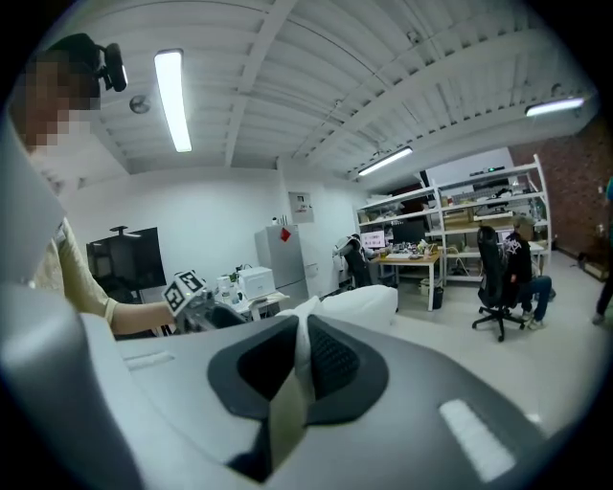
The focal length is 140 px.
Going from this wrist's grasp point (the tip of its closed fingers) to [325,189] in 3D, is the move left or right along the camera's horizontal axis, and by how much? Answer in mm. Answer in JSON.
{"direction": "right", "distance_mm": 349}

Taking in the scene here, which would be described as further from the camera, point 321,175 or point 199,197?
point 321,175

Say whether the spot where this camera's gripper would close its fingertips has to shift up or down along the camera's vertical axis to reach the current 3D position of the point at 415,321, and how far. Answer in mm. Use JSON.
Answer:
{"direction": "down", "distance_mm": 805}

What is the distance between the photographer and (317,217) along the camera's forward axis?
2.561m

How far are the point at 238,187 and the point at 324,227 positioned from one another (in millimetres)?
1610

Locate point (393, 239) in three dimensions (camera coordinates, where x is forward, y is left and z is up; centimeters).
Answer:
(218.0, -142.0, 12.8)

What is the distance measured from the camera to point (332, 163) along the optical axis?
2.749 m

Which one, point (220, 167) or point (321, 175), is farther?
point (321, 175)

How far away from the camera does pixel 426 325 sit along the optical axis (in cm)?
117.1

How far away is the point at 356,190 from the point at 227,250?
10.064ft

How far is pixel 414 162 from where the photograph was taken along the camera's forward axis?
7.543ft

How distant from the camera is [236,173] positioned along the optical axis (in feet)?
6.559

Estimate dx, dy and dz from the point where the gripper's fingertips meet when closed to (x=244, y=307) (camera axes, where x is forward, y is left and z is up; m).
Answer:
(1.005, 0.537, -0.465)

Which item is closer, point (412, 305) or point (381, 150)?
point (412, 305)

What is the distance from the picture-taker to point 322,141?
81.63 inches

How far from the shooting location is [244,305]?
114.2cm

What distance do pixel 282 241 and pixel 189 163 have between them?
196.3cm

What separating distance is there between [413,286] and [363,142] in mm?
2665

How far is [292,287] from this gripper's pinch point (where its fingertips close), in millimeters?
1772

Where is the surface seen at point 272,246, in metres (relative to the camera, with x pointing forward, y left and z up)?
(1.739, 0.444, 0.011)

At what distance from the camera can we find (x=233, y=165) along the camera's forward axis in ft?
6.591

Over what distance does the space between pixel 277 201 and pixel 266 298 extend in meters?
1.644

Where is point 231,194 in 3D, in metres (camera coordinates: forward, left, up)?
(1.932, 1.161, 0.796)

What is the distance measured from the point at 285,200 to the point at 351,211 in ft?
5.019

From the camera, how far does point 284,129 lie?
1.736 m
